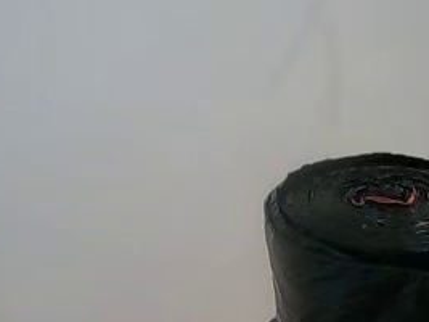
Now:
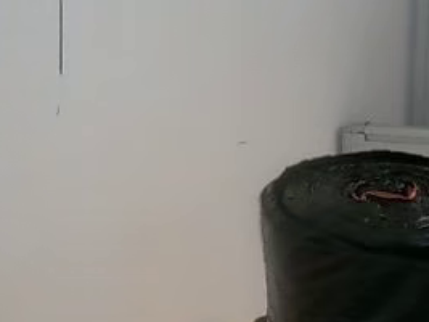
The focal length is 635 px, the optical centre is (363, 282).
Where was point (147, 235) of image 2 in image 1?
hidden
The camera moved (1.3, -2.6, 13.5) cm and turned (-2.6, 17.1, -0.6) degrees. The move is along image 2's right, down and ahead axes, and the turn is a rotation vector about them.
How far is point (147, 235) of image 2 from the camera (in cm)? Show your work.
Match in image 1: hidden, so can't triangulate
Depth ≈ 51.2 cm
